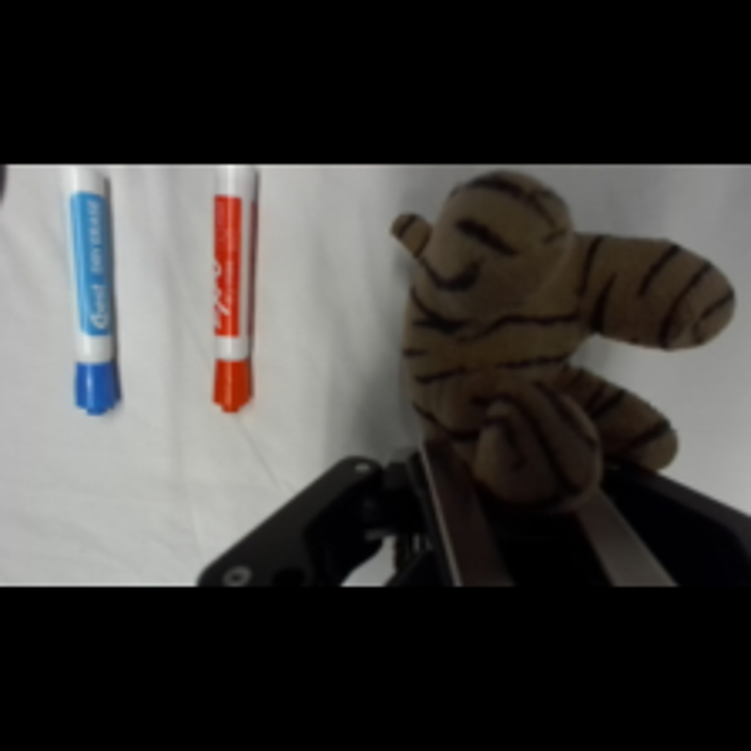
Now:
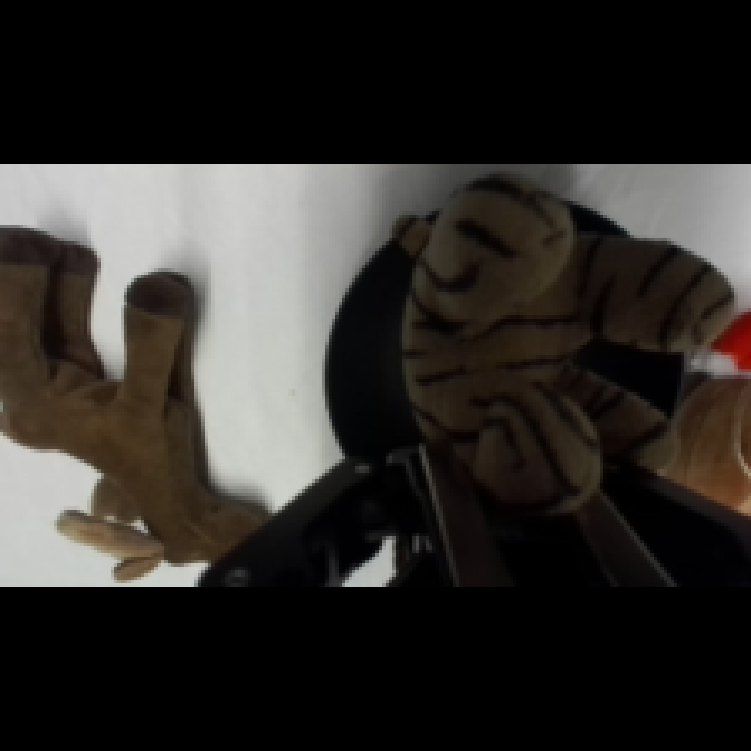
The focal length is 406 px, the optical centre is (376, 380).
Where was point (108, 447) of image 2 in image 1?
out of view
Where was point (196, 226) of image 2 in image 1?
out of view
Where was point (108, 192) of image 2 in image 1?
out of view
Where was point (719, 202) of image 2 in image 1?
out of view
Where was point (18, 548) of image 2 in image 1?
out of view
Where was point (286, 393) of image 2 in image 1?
out of view
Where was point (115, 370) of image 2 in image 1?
out of view
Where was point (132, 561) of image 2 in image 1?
out of view
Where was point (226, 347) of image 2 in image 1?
out of view
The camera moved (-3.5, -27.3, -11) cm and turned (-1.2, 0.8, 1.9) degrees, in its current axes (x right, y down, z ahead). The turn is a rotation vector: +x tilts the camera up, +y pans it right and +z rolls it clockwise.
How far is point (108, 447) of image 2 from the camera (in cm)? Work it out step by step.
Match in image 1: out of view, so can't triangulate
Depth by eye ≈ 22.9 cm
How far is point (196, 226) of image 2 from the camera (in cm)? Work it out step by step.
Match in image 1: out of view, so can't triangulate
Depth by eye ≈ 24.4 cm
